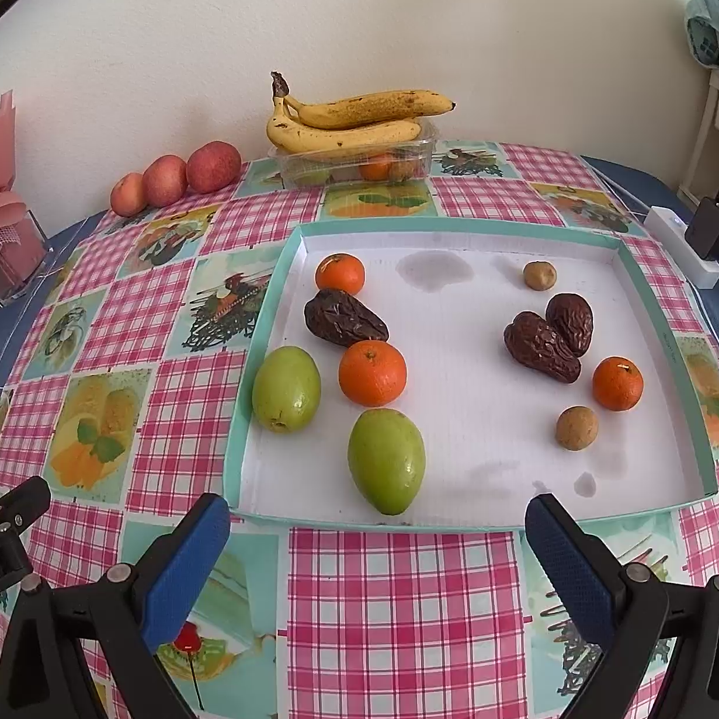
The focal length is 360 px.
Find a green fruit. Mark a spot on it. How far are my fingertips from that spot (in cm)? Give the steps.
Where the fingertips would meet: pixel (378, 493), depth ≈ 12.9 cm
Green fruit: pixel (384, 445), depth ≈ 16.4 cm
Ahead = object depth − fingertip depth = 16.4 − 12.9 = 3.5 cm
Right of the fingertips ≈ 0.3 cm
Down from the fingertips ≈ -1.3 cm
Total distance = √(ahead² + right² + down²) = √(3.5² + 0.3² + (-1.3)²) = 3.7 cm
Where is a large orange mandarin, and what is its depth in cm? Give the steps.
Pixel: (371, 371)
Edge pixels: (338, 373), (406, 373)
Size in the image = 406 − 338 = 68 px
True size ≈ 3.6 cm
Depth = focal length × true size ÷ size in the image = 360 × 3.6 ÷ 68 = 19.1 cm
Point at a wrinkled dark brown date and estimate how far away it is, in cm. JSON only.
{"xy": [534, 343], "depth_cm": 19.3}
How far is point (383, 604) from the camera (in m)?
0.156
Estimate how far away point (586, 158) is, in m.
0.391
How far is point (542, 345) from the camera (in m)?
0.192
